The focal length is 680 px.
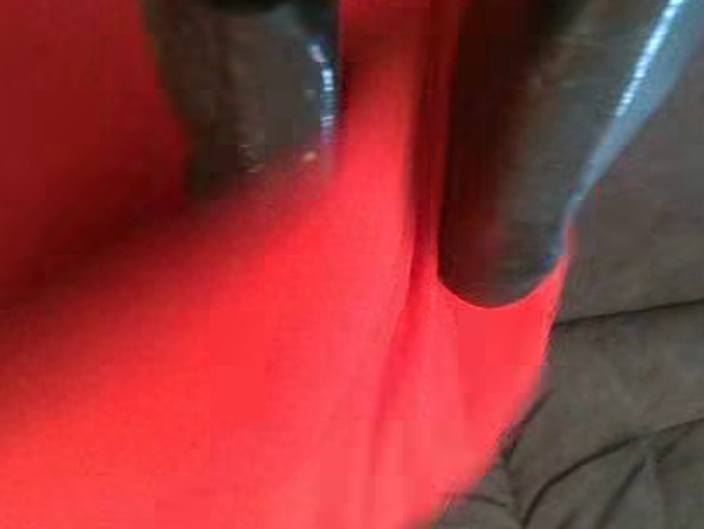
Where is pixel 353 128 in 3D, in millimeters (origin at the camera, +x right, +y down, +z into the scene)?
(0, -13, 64)

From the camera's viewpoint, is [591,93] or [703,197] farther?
[703,197]

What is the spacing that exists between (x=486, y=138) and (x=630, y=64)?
0.044ft

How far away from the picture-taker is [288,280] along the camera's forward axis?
6.6 cm

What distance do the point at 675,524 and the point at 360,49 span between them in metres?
0.651

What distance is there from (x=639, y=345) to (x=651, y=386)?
4.1cm

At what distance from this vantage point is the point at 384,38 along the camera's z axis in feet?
0.223

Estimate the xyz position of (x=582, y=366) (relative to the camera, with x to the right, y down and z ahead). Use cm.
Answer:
(22.0, 9.7, 65.4)

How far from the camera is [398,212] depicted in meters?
0.069

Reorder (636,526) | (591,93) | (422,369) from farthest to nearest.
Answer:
(636,526), (422,369), (591,93)

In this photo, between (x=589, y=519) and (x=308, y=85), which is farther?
(x=589, y=519)

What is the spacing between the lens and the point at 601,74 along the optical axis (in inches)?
2.15

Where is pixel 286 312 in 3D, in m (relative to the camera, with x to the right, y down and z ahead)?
(-0.007, 0.005, 0.067)

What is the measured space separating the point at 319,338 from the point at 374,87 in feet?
0.083

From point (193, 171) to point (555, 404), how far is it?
0.627m

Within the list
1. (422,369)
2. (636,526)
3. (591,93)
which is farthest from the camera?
(636,526)

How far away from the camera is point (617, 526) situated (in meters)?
0.592

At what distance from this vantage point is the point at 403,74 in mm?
68

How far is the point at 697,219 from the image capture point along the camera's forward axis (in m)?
0.614

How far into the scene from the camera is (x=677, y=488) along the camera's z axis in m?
0.612

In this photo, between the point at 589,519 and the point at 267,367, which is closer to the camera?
the point at 267,367

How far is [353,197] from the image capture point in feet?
0.212
